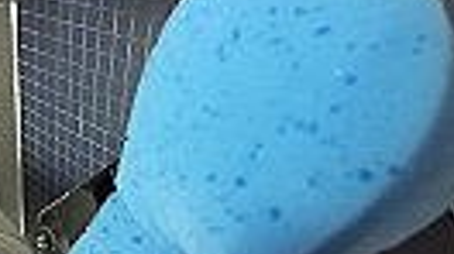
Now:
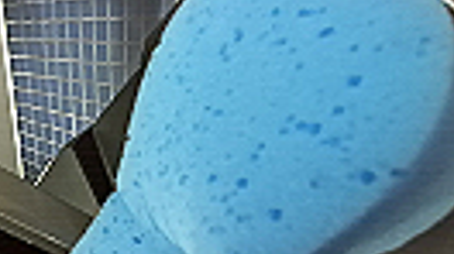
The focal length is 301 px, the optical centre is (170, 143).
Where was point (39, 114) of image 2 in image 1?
[44, 109]
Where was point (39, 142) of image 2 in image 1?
[42, 134]
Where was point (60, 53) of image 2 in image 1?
[73, 57]
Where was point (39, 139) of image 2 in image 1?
[42, 131]
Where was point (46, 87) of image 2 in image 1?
[55, 85]
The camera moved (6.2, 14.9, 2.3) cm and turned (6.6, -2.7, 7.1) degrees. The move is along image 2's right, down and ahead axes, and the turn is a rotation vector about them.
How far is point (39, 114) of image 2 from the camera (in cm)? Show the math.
Match in image 1: (44, 109)
Lens distortion: small
With the camera's turn undone = (44, 109) rotated by (-6.6, 2.7, -7.1) degrees = (60, 159)
Shift in y = 159 − 114 = 45 px
Pixels from centre = 159 − 143 = 16 px
Depth = (focal length × move down − pixels from centre × move ahead) / shift = (301 × 14.9 − 16 × 2.3) / 45 = (4484.9 − 36.8) / 45 = 4448.1 / 45 = 98.8 cm
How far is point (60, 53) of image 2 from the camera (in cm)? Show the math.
Match in image 1: (73, 57)
Lens distortion: small
With the camera's turn undone = (73, 57) rotated by (-6.6, 2.7, -7.1) degrees = (83, 106)
Shift in y = 106 − 53 = 53 px
Pixels from centre = 106 − 143 = -37 px
Depth = (focal length × move down − pixels from centre × move ahead) / shift = (301 × 14.9 − (-37) × 2.3) / 53 = (4484.9 − (-85.1)) / 53 = 4570 / 53 = 86.2 cm
